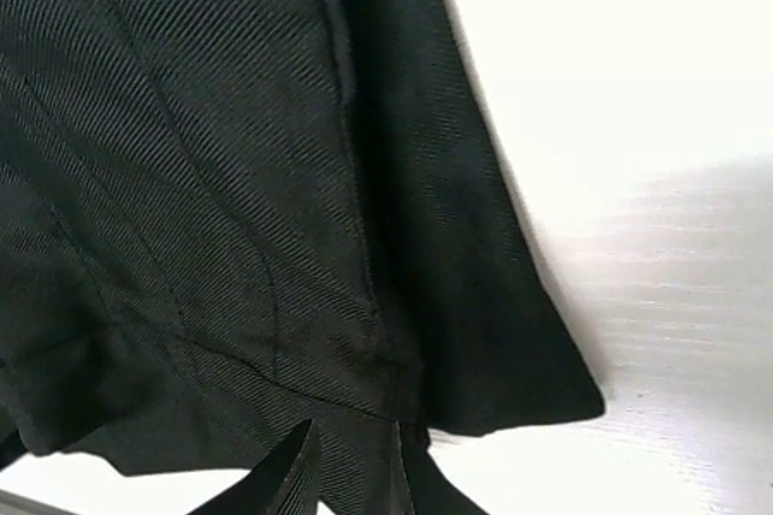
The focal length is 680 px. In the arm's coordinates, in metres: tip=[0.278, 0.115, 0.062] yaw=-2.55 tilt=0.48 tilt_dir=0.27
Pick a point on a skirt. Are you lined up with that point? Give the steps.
Skirt: at (142, 195)
Going straight down, the gripper lands at: (426, 329)
Offset right in the picture ≈ -0.078 m
Offset up in the picture ≈ 0.026 m
Picture right, in the arm's axes = (cos(yaw), sin(yaw)) = (cos(-2.55), sin(-2.55)) = (-0.830, -0.558)
Picture up, in the arm's axes = (-sin(yaw), cos(yaw)) = (0.558, -0.830)
Move = offset right × picture right + offset up × picture up = -0.078 × (-0.830, -0.558) + 0.026 × (0.558, -0.830) = (0.079, 0.022) m
Goal = tip + move = (0.278, 0.115) + (0.079, 0.022) = (0.357, 0.137) m
Distance to move = √(0.079² + 0.022²) = 0.082 m
Lined up (within 0.02 m)? 0.082 ≥ 0.02, so no
